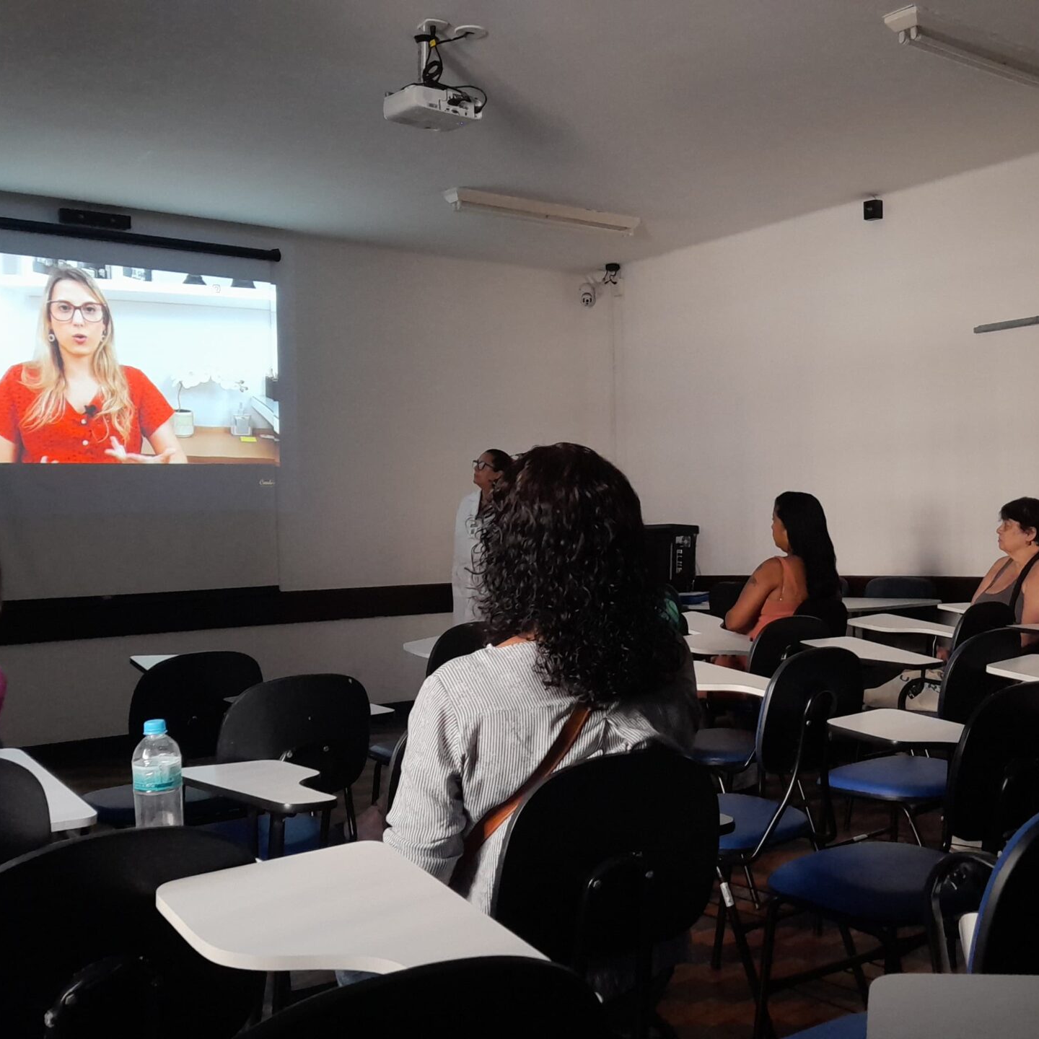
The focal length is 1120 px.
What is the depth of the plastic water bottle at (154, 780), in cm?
234.8
